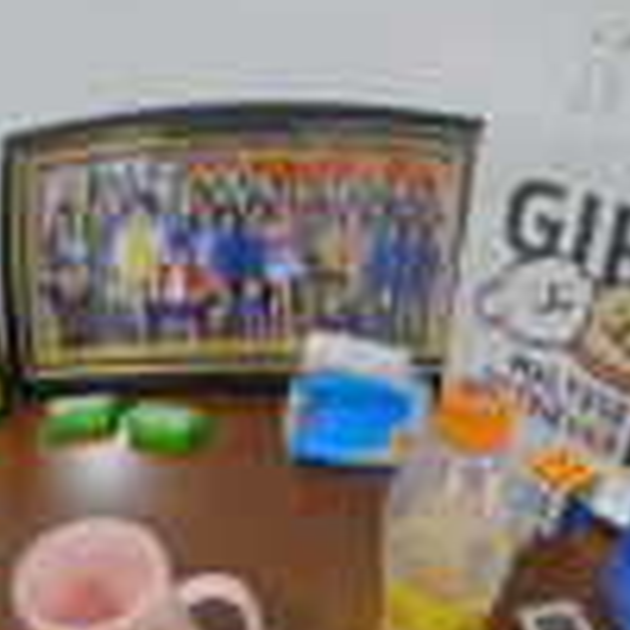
* **nearer of the bottle at pixel [437, 601] and pixel [229, 72]:** the bottle at pixel [437, 601]
* **pixel [456, 34] depth from viewpoint:** 67 centimeters
* **distance camera to pixel [78, 311]:** 66 centimeters
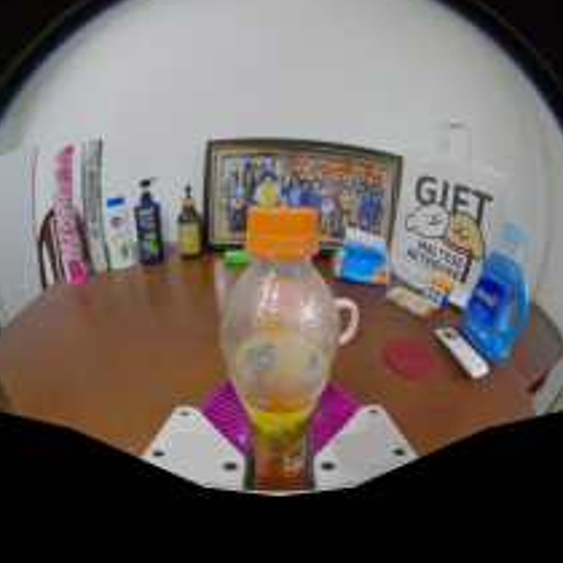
* **nearer of the small dark dropper bottle at pixel [189, 223] and the wooden table at pixel [140, 328]:** the wooden table
* **the white bottle at pixel [116, 234] depth from viewpoint:** 52 centimeters
* **distance camera to pixel [111, 164]:** 66 centimeters
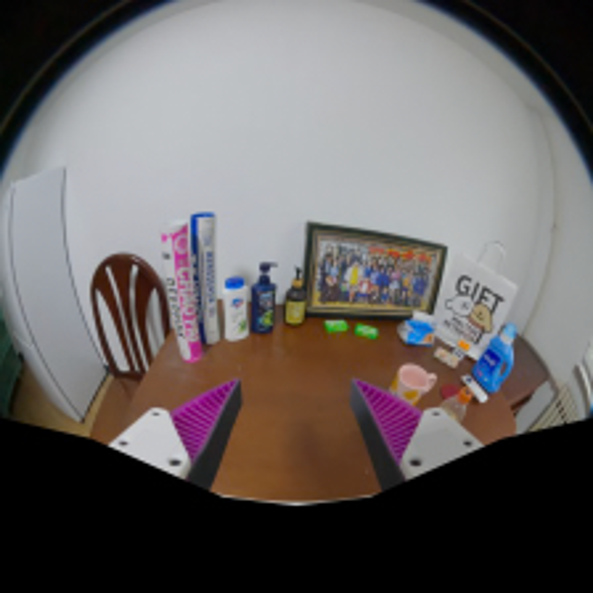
* **nearer of the dark blue bottle at pixel [266, 297] and the framed group photograph at pixel [374, 271]:** the dark blue bottle
* **the white bottle at pixel [234, 303] depth from viewpoint:** 67 centimeters
* **distance camera to pixel [416, 395]:** 49 centimeters
